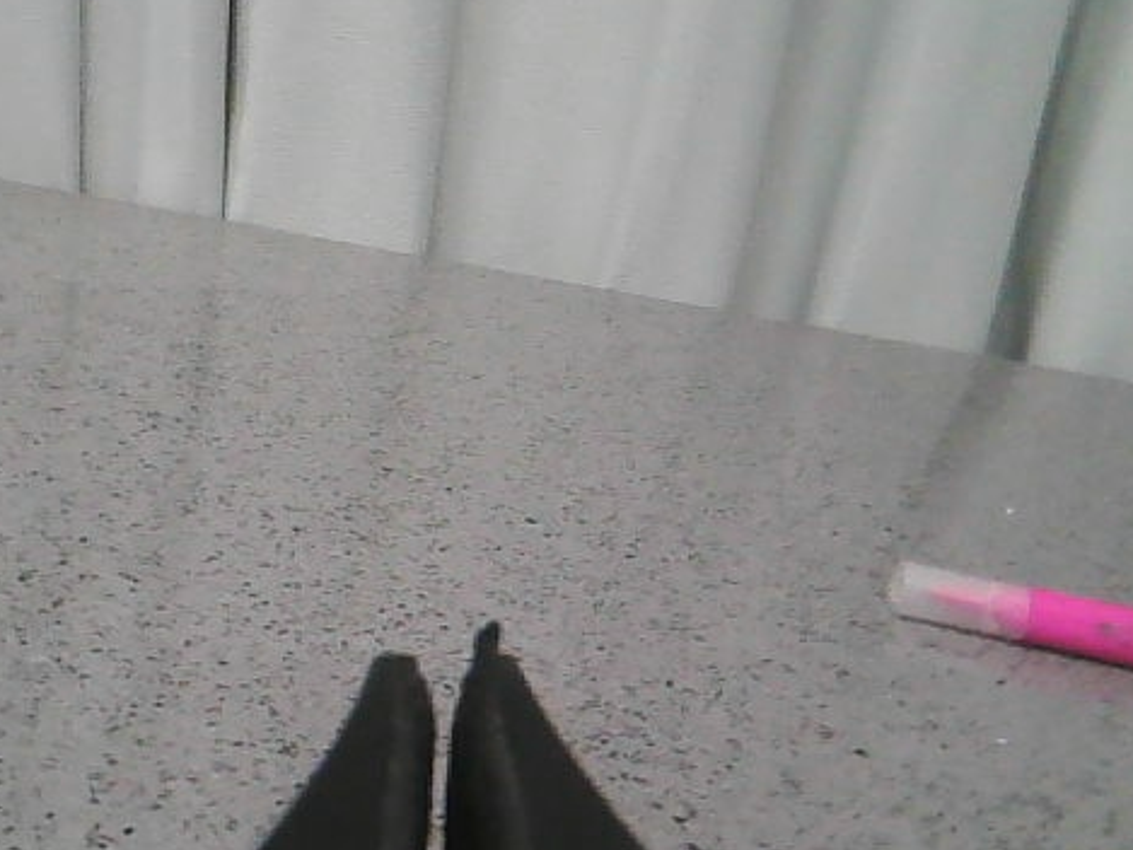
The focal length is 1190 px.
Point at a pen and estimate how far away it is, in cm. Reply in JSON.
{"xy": [1131, 636], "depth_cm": 33.3}
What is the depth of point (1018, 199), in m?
0.60
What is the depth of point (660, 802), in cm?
24.9
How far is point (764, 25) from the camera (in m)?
0.55
